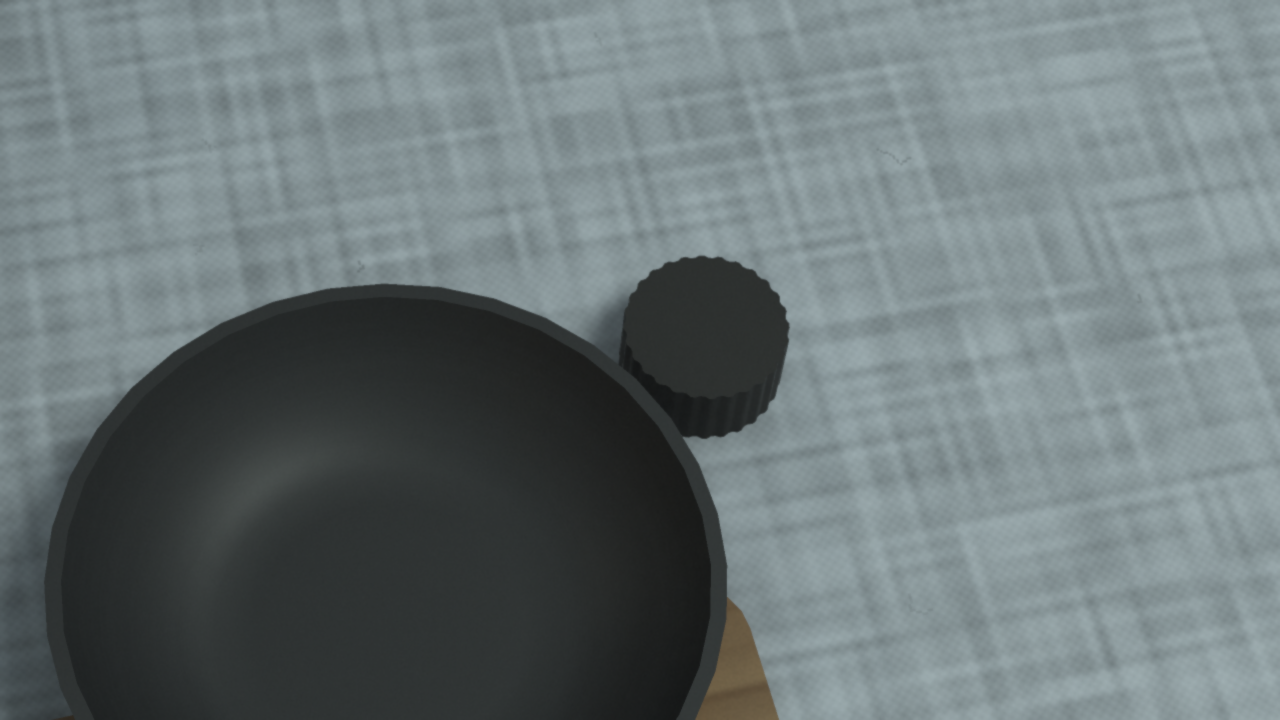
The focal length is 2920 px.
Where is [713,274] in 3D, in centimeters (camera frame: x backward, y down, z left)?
(-58.4, -1.7, -1.5)

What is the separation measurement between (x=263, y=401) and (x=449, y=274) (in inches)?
2.20

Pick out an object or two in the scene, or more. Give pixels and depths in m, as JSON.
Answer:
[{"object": "cap", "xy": [706, 343], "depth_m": 0.576}]

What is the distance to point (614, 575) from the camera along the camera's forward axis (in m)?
0.55

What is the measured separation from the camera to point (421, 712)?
54.3cm

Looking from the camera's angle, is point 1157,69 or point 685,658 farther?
point 1157,69

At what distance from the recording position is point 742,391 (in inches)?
22.49

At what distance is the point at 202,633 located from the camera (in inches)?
21.53

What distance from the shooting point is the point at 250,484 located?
562 mm

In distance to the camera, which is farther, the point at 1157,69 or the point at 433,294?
the point at 1157,69

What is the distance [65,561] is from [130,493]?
0.88 inches

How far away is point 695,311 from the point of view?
1.902 feet

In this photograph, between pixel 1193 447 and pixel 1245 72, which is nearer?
pixel 1193 447

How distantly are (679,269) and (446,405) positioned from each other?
0.06 metres

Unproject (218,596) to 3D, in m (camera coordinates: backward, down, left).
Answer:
(-0.552, 0.045, 0.080)

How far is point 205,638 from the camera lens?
547 millimetres

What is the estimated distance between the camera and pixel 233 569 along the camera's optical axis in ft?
1.82

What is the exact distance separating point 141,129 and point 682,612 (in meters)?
0.16
